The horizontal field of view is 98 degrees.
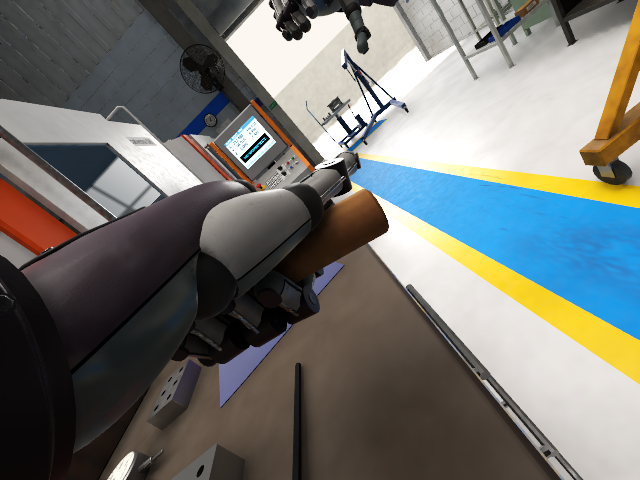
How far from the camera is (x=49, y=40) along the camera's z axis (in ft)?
13.135

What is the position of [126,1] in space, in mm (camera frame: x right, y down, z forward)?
(-2778, -3424, 3989)

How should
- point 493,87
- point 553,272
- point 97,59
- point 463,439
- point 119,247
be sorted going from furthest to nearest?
point 97,59, point 493,87, point 553,272, point 463,439, point 119,247

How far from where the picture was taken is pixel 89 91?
167.44 inches

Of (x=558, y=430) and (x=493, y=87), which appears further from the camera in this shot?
(x=493, y=87)

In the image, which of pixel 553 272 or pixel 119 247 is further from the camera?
pixel 553 272

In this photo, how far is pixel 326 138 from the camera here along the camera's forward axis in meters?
11.603

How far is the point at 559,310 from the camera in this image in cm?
93.9

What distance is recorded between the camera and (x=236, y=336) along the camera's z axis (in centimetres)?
12.3

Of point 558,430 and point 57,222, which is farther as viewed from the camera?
point 57,222

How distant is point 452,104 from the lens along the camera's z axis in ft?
10.847

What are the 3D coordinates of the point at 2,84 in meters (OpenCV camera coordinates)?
(-4.692, -2.298, 4.106)

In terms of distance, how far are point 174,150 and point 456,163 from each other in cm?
253.0

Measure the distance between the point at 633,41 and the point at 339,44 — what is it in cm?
1606.5

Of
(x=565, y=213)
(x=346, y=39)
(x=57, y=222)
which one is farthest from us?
(x=346, y=39)

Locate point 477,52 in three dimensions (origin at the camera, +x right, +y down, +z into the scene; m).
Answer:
(1.727, -2.056, 3.046)

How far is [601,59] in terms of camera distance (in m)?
1.830

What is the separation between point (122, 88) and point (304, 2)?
5.407 meters

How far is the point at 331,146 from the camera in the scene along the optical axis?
27.858 ft

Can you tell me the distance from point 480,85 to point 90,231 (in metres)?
3.945

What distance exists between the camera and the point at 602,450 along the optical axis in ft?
2.171

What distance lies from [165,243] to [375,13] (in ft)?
59.127

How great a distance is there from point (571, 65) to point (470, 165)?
105.8 centimetres
